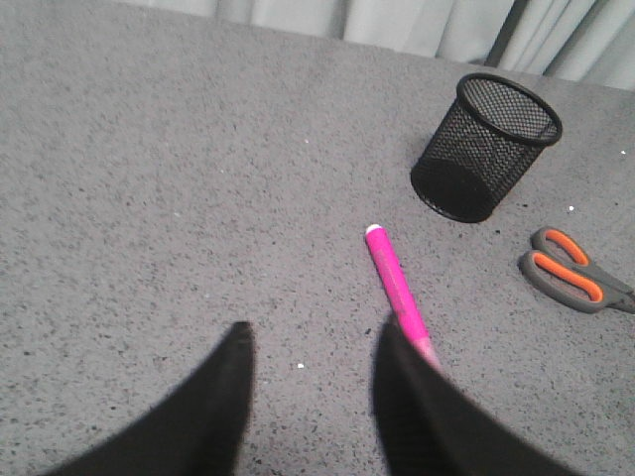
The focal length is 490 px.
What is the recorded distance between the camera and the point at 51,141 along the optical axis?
0.347 metres

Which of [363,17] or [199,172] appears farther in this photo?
[363,17]

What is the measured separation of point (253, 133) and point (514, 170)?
214 millimetres

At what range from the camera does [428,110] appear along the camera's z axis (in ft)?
1.752

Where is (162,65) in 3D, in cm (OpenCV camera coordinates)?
(-14.1, -13.7, 44.4)

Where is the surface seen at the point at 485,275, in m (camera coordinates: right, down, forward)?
(0.132, 0.045, 0.388)

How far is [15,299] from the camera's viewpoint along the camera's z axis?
267 mm

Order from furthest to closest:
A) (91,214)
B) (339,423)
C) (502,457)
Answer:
(91,214)
(339,423)
(502,457)

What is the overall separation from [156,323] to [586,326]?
31.8 centimetres

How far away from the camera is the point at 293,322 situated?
1.009ft

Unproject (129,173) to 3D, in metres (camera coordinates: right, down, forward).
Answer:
(-0.134, -0.032, 0.349)

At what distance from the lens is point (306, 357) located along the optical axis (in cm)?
29.5

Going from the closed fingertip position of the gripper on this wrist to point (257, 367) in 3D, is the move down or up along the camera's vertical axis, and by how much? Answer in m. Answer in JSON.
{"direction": "down", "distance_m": 0.053}

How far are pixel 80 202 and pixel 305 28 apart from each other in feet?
1.170

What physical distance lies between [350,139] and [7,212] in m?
0.278

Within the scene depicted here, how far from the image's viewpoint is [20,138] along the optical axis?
0.341 meters

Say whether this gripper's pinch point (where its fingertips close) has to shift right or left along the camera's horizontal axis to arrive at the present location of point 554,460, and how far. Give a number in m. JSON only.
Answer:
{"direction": "right", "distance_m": 0.031}

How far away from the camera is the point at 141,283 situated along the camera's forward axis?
0.968ft

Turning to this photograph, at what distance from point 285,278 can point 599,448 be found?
8.96 inches

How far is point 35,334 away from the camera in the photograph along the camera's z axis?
10.15 inches

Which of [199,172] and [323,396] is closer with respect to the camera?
[323,396]

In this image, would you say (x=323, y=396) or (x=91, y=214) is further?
(x=91, y=214)

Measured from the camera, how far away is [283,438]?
0.260 metres

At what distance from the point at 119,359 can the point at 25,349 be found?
0.046 meters

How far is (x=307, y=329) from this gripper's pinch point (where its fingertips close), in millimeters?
195

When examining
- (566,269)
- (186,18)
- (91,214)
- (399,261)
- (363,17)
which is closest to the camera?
(91,214)

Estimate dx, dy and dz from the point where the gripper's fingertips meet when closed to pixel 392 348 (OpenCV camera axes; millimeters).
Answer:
(17, -4, -6)
